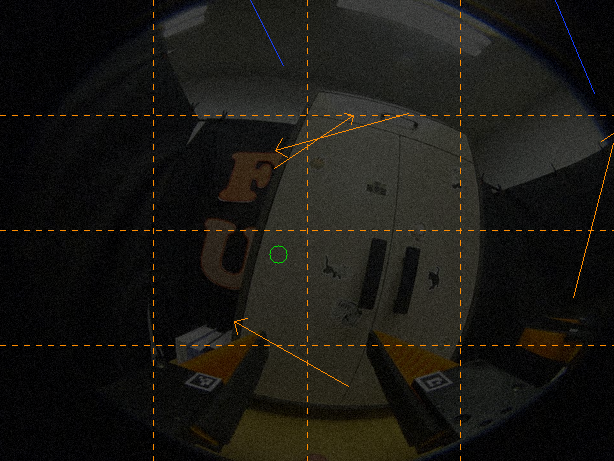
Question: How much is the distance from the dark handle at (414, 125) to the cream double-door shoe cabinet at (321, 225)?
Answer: ~17.9 inches.

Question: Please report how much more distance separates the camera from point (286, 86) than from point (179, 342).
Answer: ~39.3 inches.

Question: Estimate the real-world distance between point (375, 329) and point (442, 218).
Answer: ~12.7 inches.

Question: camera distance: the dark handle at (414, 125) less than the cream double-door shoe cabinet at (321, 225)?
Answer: No.

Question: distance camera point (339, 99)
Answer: ~19.6 inches.

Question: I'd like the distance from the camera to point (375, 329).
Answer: ~14.4 inches.

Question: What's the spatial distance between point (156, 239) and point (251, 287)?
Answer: ~27.8 inches.

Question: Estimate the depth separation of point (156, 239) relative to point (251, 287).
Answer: ~15.1 inches.

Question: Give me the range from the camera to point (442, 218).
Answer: ~16.0 inches.

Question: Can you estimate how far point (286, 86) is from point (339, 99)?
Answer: ~50.8 inches.

